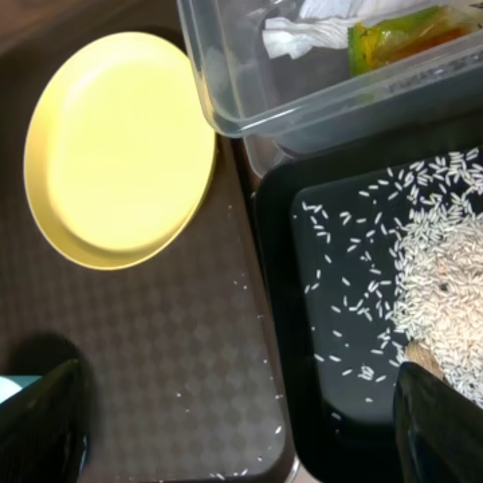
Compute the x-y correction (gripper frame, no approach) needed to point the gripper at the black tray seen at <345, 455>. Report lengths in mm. right by 68 millimetres; down by 165 millimetres
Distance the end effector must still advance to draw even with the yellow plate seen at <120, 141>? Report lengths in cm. 28.5 centimetres
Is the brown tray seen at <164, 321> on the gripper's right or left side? left
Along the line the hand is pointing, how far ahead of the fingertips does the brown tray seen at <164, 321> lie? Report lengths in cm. 20.5 centimetres
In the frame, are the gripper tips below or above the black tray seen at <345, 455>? above
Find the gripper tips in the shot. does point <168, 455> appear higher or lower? lower
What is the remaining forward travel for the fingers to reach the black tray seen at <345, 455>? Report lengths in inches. 4.7 inches
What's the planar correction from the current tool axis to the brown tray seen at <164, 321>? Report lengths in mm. left by 56 millimetres; down by 124 millimetres
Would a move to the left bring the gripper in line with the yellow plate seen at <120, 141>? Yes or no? yes
